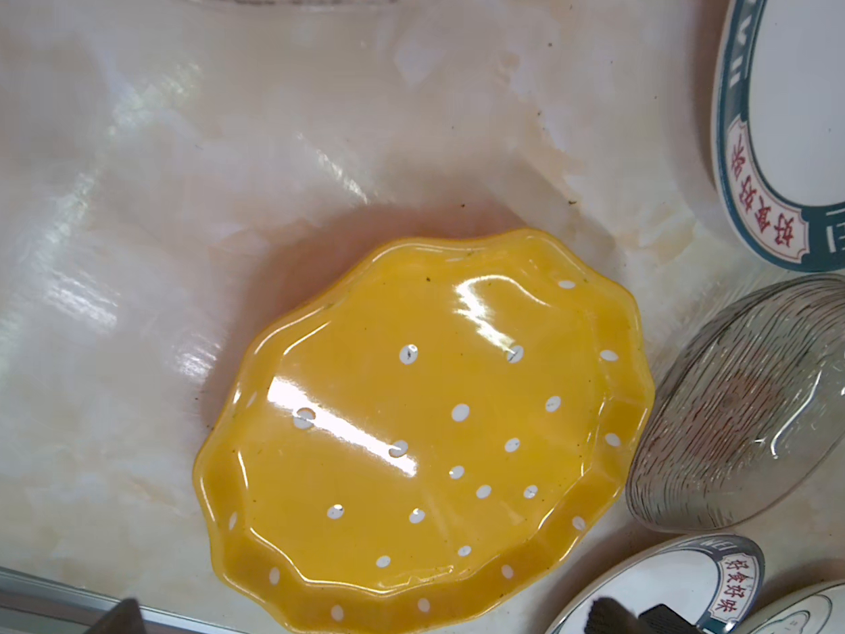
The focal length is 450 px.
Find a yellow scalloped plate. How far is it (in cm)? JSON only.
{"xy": [415, 457], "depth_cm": 20.5}
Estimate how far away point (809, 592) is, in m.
0.358
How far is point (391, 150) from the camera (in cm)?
15.1
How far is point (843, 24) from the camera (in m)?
0.167
